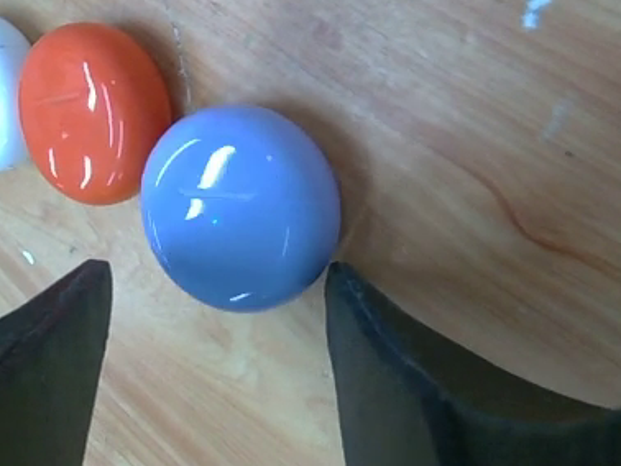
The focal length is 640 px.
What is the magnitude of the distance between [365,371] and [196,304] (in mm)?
84

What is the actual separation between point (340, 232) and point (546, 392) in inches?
2.95

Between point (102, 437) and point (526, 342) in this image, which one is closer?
point (526, 342)

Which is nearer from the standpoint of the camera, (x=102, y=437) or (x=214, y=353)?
(x=214, y=353)

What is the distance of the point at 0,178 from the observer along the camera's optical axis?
0.215 m

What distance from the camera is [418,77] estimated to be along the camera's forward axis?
133mm

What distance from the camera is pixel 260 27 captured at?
14.7 centimetres

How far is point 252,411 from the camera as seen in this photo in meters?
0.185

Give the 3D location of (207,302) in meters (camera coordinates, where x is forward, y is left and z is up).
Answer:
(0.149, 0.024, -0.016)

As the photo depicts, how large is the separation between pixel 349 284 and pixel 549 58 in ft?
0.188

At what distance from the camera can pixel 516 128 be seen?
127 millimetres

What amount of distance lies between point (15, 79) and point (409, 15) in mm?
114

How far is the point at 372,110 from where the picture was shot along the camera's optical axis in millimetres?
140

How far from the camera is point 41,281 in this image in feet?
0.720

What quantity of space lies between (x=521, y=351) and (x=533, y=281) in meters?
0.016

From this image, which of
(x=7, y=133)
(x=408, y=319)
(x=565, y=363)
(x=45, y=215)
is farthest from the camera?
(x=45, y=215)

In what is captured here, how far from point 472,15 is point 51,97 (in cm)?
10.4

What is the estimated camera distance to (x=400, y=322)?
11.0 centimetres

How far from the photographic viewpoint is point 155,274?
0.621 feet

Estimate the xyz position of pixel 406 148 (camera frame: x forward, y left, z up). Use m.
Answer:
(0.139, -0.020, 0.018)

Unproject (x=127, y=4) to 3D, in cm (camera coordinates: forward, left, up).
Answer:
(16.5, 4.9, 6.2)

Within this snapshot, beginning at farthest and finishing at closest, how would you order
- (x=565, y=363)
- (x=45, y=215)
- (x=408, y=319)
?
(x=45, y=215) → (x=565, y=363) → (x=408, y=319)
